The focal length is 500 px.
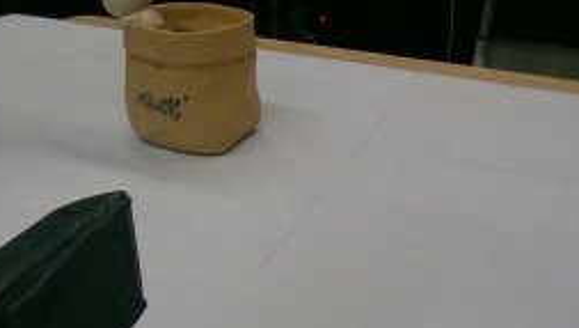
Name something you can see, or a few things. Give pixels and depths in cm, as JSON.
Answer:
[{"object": "pot", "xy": [191, 76], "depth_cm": 29.3}]

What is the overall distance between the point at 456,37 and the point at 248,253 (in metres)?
1.613

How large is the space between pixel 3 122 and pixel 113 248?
33.9 cm

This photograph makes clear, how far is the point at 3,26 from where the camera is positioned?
1.977ft

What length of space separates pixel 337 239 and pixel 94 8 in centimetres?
155.8

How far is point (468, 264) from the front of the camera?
21.8 cm

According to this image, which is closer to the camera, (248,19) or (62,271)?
(62,271)

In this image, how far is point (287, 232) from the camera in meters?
0.246

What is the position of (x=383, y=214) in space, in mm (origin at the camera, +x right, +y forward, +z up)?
(49, 256, -26)

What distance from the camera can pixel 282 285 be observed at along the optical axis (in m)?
0.213

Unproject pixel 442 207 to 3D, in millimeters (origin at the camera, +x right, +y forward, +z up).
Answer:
(82, 259, -23)

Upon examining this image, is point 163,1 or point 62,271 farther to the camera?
point 163,1

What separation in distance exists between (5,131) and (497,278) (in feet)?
1.077

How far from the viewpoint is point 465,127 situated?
345 mm

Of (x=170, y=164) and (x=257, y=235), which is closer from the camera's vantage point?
(x=257, y=235)

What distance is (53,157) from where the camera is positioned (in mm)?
324

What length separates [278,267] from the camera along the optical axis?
8.81 inches

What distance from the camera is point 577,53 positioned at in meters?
1.529
